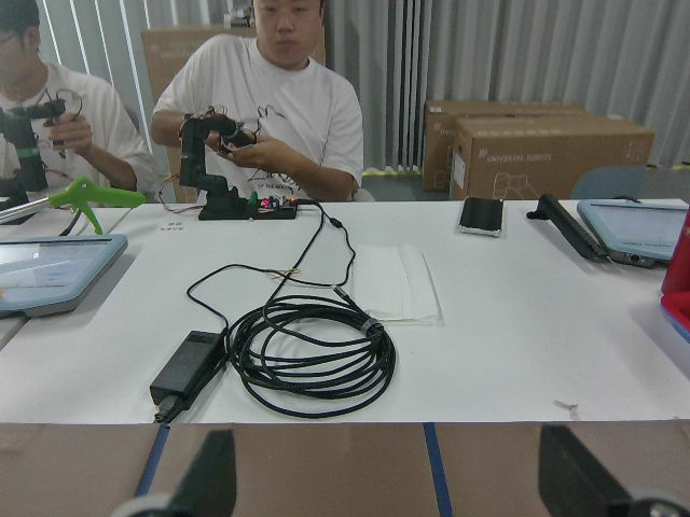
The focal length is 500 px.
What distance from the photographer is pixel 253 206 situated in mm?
1040

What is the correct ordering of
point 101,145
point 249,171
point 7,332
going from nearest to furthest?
point 7,332, point 249,171, point 101,145

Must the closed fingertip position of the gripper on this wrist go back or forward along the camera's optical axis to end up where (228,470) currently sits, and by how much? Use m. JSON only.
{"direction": "back", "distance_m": 0.022}

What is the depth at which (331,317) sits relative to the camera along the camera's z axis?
0.714 metres

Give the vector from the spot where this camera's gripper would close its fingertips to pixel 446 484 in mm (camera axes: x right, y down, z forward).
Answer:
(67, 122, 238)

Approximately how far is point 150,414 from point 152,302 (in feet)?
0.777

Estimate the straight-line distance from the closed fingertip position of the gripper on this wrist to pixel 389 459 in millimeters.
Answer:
283

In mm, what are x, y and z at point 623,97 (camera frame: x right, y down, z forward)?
(1747, -1020, 3158)

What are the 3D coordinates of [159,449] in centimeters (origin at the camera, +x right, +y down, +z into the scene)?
(-16.1, 16.4, 42.9)

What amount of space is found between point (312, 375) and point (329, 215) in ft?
1.599

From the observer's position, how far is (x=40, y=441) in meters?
0.438

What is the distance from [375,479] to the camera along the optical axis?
0.402 m

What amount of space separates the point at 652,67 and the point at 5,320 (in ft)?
11.758

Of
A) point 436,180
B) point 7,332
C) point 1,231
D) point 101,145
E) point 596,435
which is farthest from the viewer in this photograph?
point 436,180

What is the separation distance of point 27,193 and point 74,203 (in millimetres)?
208

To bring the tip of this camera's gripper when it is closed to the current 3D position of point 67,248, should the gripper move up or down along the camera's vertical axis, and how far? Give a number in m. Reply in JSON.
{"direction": "up", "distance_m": 0.075}

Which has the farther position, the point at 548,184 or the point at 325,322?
the point at 548,184

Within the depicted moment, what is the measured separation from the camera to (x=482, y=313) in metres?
0.725

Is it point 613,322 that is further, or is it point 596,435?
point 613,322

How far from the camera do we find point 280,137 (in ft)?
4.448

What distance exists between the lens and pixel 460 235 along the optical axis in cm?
93.9

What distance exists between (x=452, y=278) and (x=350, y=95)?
2.662 ft

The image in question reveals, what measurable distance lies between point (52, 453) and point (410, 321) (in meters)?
0.450

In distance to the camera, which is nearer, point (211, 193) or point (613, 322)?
point (613, 322)

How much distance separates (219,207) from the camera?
103.0 centimetres

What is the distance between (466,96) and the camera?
320.2 centimetres

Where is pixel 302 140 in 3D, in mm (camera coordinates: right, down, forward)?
(-122, -322, 1367)
